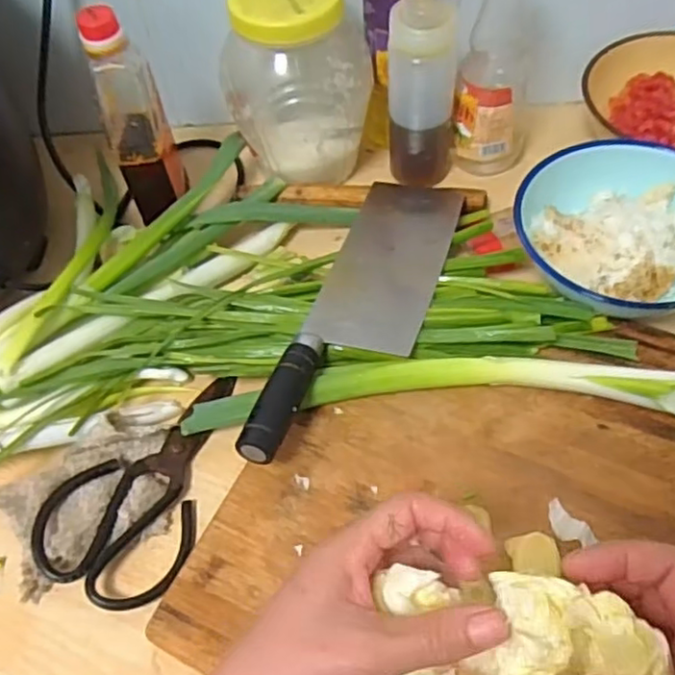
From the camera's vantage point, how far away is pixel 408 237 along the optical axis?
0.544 metres

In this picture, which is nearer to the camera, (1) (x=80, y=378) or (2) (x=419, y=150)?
(1) (x=80, y=378)

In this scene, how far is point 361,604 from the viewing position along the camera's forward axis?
267mm

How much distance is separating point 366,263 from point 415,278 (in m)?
0.043

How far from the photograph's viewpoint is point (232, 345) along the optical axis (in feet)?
1.640

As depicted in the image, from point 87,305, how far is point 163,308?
0.196 feet

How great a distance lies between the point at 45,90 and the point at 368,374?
398 mm

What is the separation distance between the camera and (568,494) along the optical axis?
1.404 feet

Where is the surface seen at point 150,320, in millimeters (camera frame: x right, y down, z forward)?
(-149, -13, 526)

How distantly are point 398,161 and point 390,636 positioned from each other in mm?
465

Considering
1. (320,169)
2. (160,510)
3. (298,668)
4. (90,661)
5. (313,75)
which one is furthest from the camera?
(320,169)

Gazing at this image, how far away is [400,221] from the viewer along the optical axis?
558 millimetres

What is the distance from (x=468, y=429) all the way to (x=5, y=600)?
1.115 ft

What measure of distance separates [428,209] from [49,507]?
37.7 cm

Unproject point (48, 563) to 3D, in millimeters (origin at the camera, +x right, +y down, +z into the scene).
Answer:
(-192, 151, 433)

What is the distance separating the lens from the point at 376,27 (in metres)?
0.556

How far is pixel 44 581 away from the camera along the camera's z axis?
439 mm

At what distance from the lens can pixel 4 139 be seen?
0.512m

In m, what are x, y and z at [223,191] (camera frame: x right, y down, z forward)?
(-0.109, -0.140, 0.637)

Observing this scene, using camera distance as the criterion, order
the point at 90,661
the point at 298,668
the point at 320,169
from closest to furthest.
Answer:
the point at 298,668, the point at 90,661, the point at 320,169

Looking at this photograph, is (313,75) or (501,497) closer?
(501,497)

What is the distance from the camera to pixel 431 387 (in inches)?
18.45

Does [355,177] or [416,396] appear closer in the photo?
[416,396]
